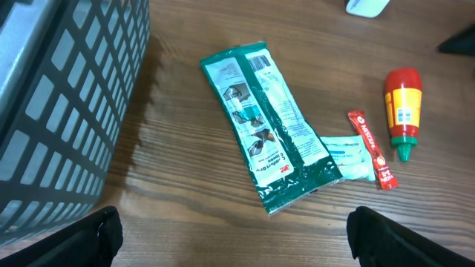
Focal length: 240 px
Q: Relative to my fingertips, how far to the side is the grey grid-patterned basket at (63, 124), in cm?
A: 14.1 cm to the left
Q: Approach-axis distance from fingertips to the grey grid-patterned basket at (63, 124), please. (Unit: cm)
A: roughly 10.5 cm
